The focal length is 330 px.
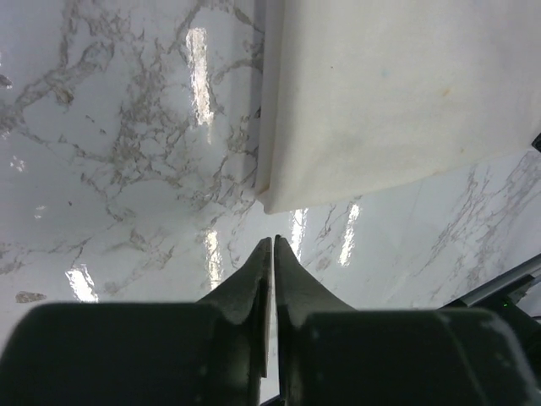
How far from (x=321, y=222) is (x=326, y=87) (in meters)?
0.089

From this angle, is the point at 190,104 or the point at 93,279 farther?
the point at 93,279

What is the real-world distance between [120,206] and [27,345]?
11.3 cm

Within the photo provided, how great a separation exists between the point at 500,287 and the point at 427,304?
0.635 feet

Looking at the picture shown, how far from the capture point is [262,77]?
0.447 feet

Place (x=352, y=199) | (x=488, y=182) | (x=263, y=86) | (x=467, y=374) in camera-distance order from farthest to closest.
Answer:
(x=488, y=182) → (x=352, y=199) → (x=263, y=86) → (x=467, y=374)

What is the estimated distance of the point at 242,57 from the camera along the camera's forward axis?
0.128m

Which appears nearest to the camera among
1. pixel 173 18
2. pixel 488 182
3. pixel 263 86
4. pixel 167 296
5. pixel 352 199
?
pixel 173 18

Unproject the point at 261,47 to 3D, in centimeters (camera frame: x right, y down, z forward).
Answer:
(-0.5, -6.1, 12.9)

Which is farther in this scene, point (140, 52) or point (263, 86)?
point (263, 86)

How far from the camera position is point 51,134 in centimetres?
11.1

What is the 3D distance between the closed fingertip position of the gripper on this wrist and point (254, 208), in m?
0.030

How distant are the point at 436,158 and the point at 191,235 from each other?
0.538 feet

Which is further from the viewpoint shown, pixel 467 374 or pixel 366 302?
pixel 366 302

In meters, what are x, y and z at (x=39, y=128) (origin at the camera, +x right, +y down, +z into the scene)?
(-0.078, -0.025, 0.108)

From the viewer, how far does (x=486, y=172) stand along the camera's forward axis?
0.907ft

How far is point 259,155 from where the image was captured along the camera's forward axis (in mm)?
156

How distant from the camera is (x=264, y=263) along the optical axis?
0.363 ft

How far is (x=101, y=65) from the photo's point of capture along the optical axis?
107mm

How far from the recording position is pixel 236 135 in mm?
145

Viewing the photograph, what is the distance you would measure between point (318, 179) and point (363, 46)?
64mm

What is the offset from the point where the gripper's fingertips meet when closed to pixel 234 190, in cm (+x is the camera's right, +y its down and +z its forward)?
(-1.8, -2.5, 1.2)

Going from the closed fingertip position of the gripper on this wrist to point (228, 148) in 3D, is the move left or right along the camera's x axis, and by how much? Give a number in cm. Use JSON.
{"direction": "left", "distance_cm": 1.9}

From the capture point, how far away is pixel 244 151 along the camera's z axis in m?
0.152

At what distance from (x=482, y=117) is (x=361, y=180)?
10.2cm

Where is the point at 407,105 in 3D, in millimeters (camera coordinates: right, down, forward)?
(70, -53, 175)

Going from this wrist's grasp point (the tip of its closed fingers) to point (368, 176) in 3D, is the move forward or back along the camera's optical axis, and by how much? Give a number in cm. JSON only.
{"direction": "forward", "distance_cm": 4.2}
